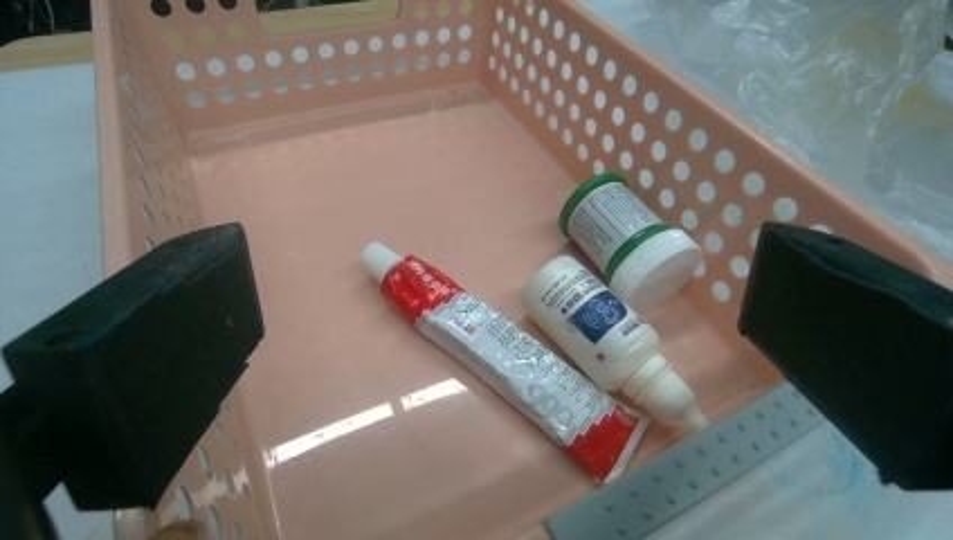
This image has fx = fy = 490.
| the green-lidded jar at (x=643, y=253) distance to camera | 19.7 centimetres |
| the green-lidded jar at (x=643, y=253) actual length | 6.3 centimetres |
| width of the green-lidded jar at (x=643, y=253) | 3.3 centimetres |
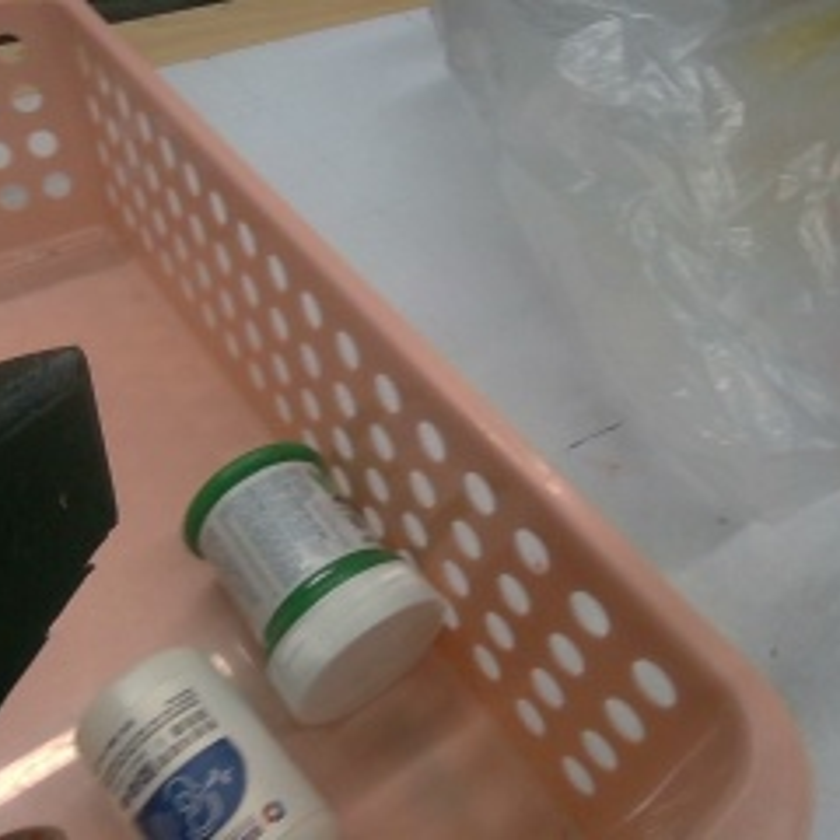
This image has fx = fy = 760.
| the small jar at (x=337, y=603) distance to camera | 15.5 centimetres |
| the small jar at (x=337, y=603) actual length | 6.3 centimetres |
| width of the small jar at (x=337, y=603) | 3.2 centimetres |
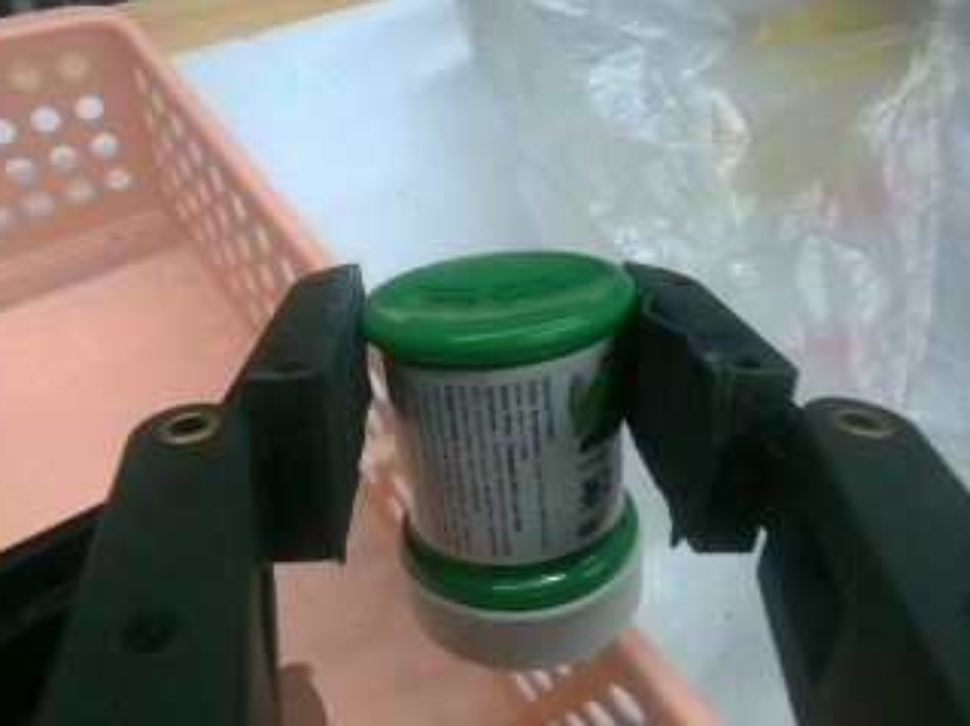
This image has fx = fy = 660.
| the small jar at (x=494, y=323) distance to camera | 8.0 centimetres |
